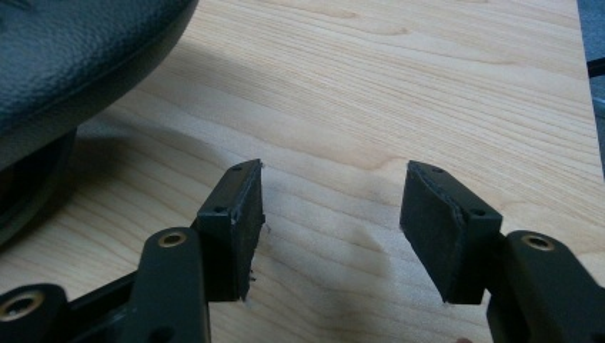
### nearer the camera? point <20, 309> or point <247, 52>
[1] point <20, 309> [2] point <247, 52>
1

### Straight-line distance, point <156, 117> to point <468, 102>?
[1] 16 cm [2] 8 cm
1

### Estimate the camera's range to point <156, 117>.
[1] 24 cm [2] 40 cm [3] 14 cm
3

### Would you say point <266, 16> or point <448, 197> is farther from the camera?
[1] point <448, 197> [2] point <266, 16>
2

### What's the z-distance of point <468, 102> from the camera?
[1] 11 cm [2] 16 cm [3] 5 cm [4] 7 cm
2

